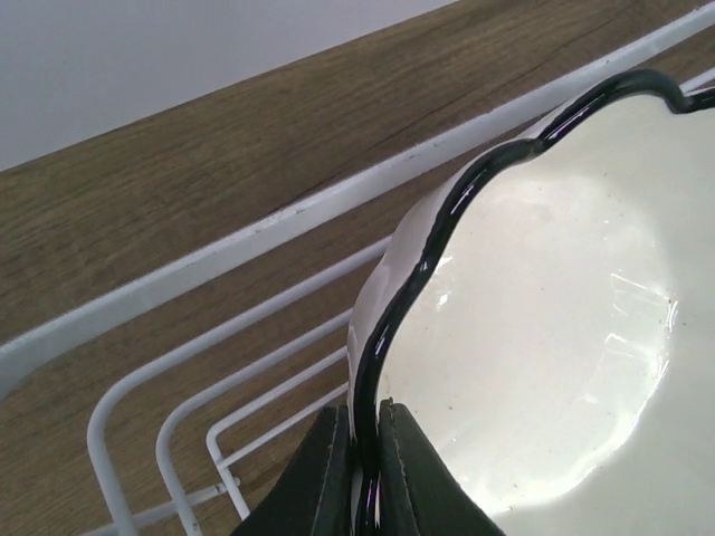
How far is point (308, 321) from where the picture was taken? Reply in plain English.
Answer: Its depth is about 0.199 m.
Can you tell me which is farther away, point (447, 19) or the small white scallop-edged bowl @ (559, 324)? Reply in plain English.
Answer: I think point (447, 19).
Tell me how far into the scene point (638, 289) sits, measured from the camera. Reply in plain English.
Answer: The camera is 0.125 m from point (638, 289).
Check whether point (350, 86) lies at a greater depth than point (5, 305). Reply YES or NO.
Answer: YES.
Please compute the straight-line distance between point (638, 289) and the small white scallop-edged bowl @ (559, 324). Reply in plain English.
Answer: Estimated: 0.026 m.
